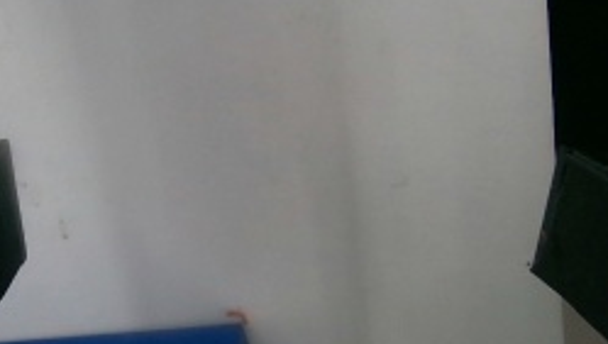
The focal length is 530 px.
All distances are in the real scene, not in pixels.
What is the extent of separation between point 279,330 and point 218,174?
0.282 feet

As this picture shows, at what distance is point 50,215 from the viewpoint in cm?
24.5

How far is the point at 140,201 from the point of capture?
0.24m

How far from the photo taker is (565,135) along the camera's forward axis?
0.32m

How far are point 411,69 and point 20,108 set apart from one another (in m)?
0.17

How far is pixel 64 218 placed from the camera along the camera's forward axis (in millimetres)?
246

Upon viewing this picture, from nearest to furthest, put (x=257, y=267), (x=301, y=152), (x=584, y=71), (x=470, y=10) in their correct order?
(x=470, y=10) < (x=301, y=152) < (x=257, y=267) < (x=584, y=71)

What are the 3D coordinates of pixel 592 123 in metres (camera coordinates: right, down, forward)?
(0.157, -0.028, 0.316)

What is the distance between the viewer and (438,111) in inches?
8.88

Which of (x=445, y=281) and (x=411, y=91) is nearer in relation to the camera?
(x=411, y=91)

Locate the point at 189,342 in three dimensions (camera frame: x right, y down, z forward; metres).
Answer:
(-0.055, 0.082, 0.253)

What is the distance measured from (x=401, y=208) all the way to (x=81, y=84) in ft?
0.50

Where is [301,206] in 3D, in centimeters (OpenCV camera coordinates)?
(-0.2, 1.5, 24.1)

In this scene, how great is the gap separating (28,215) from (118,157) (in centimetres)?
5.9

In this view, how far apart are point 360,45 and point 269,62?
0.04 m

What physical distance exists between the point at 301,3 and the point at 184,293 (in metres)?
0.15

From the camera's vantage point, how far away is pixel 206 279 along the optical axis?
256 mm

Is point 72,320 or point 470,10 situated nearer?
point 470,10

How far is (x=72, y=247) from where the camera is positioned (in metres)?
0.25

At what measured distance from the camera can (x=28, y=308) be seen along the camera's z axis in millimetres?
265

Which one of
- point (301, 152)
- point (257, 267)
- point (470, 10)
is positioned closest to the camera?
point (470, 10)

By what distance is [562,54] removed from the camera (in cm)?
31.6
